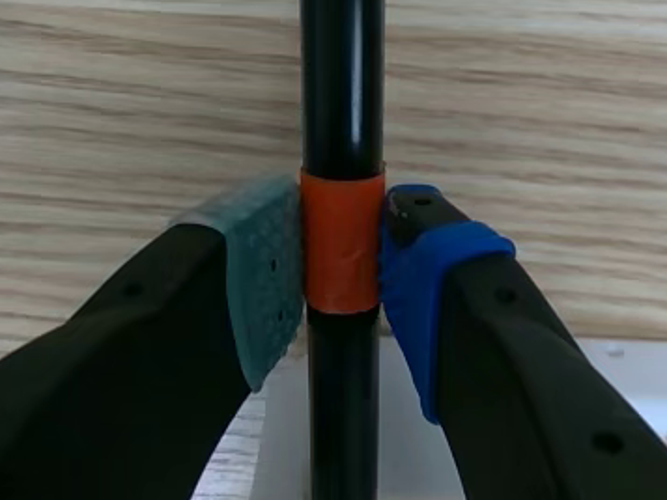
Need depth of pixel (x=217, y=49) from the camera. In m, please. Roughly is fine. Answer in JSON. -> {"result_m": 0.13}
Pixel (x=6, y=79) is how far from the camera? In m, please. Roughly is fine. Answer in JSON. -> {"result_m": 0.14}
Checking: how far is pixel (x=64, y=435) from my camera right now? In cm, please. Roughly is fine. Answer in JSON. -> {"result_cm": 7}
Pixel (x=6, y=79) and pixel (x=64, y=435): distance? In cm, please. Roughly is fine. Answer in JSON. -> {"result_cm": 9}
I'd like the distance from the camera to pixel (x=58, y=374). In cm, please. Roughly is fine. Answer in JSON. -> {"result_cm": 7}
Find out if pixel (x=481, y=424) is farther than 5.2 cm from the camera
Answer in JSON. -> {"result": true}
